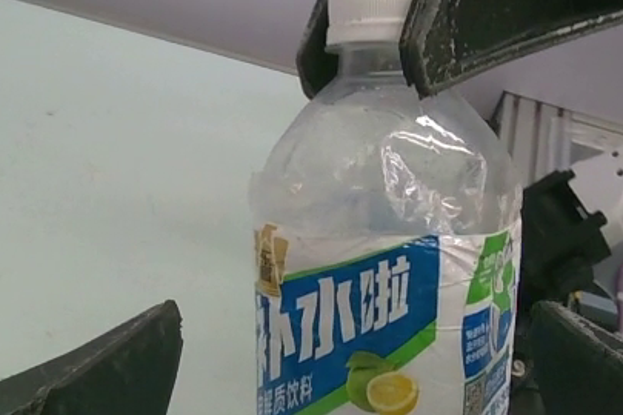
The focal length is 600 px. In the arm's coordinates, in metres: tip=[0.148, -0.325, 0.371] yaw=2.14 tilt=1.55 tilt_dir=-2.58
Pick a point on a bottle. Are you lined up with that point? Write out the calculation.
Bottle: at (383, 197)
Where the gripper would land if it went straight down: (353, 318)
Error right in the image ≈ 0.004 m
Error up in the image ≈ 0.015 m
Image right, in the arm's axes = (cos(yaw), sin(yaw)) = (cos(2.14), sin(2.14)) = (-0.539, 0.842)
Image up, in the arm's axes = (-sin(yaw), cos(yaw)) = (-0.842, -0.539)
Move = error right × image right + error up × image up = 0.004 × (-0.539, 0.842) + 0.015 × (-0.842, -0.539) = (-0.015, -0.005) m
Target = tip + move = (0.148, -0.325) + (-0.015, -0.005) = (0.133, -0.330) m
Distance to move = √((-0.015)² + (-0.005)²) = 0.016 m
Lined up (within 0.02 m)? 0.016 < 0.02, so yes
